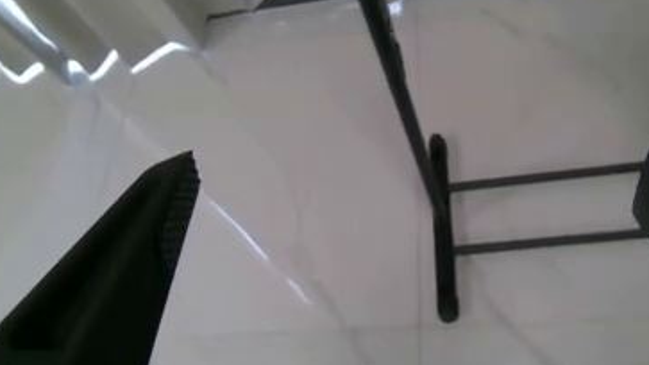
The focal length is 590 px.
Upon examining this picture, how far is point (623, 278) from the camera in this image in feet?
3.32

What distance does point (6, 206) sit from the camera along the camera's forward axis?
1536 millimetres

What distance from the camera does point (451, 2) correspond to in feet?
4.77

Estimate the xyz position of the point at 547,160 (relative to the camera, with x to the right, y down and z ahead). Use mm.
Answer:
(463, -46, 1171)

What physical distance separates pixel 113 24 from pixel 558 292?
127.0cm

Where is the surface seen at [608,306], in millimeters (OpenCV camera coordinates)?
(507, 222, 996)

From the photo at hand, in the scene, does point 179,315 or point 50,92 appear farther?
point 50,92

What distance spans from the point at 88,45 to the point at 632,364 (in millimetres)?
1515

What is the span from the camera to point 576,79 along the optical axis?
1246mm

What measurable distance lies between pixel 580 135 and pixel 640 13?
362 mm

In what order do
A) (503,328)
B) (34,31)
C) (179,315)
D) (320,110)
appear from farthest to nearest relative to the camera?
(34,31), (320,110), (179,315), (503,328)

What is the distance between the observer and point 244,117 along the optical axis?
57.54 inches

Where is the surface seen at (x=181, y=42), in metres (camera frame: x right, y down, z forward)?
(-0.382, -0.379, 1.605)

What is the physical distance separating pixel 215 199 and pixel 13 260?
0.52 metres

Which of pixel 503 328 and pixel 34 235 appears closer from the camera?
pixel 503 328

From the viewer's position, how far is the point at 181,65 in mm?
1613

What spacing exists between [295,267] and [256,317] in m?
0.13

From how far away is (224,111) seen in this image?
58.65 inches

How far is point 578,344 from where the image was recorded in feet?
3.22

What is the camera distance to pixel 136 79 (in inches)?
64.33

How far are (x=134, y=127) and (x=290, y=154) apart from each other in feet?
1.49

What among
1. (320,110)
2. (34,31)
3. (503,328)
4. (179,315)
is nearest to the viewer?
(503,328)
